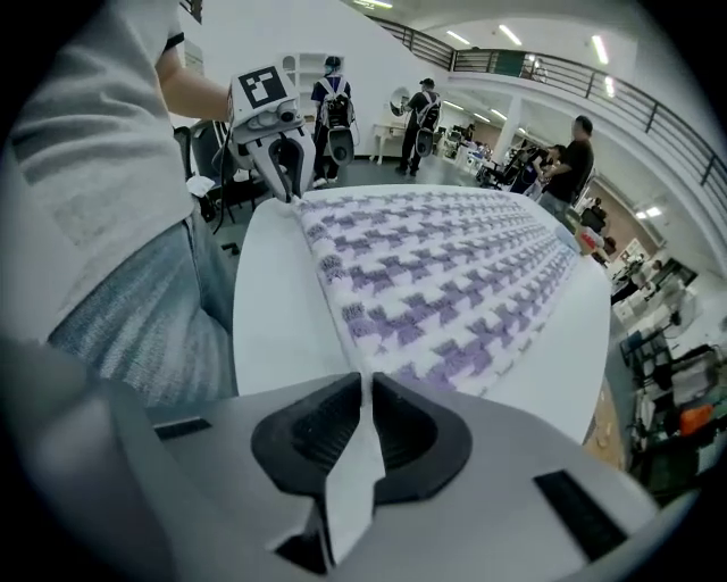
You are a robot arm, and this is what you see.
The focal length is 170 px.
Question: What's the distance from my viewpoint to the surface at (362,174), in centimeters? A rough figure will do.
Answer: 287

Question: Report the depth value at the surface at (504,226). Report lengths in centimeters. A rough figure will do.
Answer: 33

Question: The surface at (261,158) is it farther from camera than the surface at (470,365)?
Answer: yes

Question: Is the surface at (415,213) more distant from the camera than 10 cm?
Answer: yes

